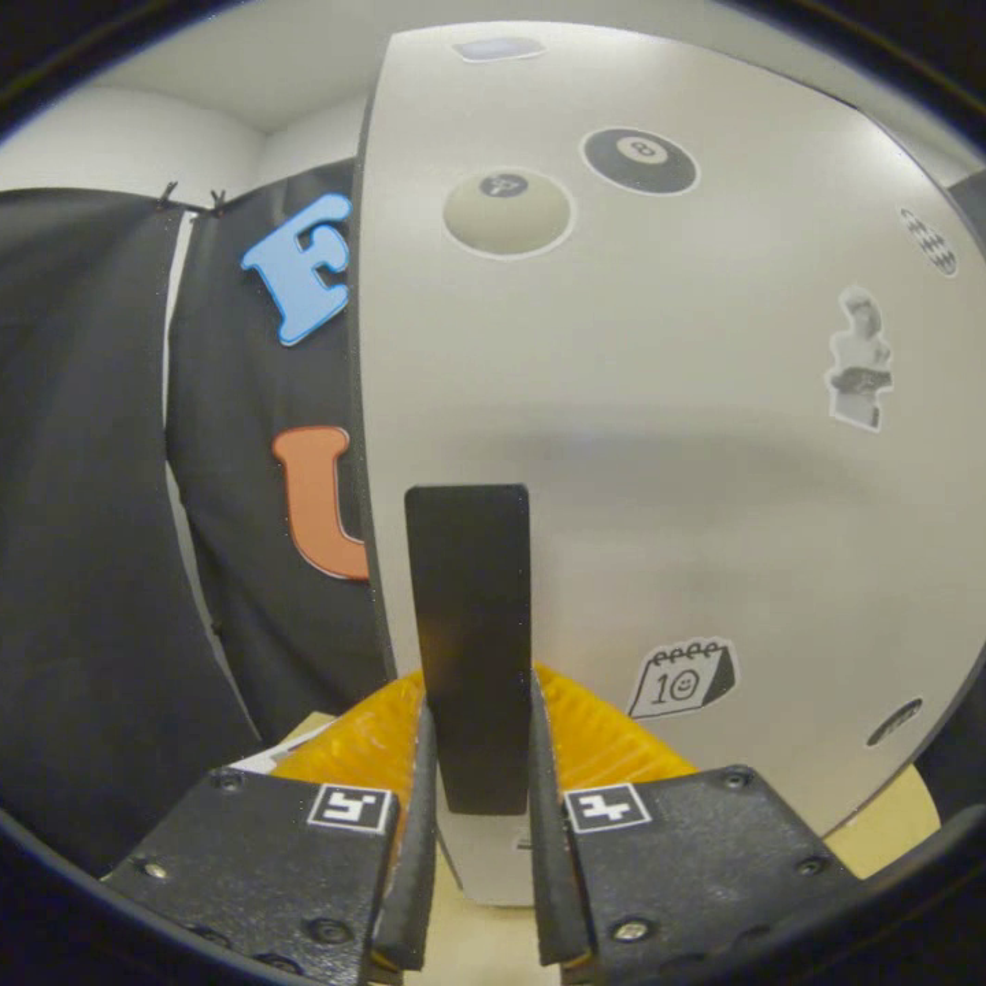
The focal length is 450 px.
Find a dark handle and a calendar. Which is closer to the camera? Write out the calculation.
Dark handle: at (470, 618), depth ≈ 11.3 cm
Calendar: at (681, 675), depth ≈ 15.0 cm
Comparison: 11.3 < 15.0
Closer to the camera: dark handle
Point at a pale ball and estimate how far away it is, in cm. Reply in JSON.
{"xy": [507, 212], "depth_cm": 12.5}
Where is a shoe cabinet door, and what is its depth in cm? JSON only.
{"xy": [681, 452], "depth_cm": 13.4}
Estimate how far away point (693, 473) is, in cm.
13.5
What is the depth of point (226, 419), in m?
0.76
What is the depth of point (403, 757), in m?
0.09
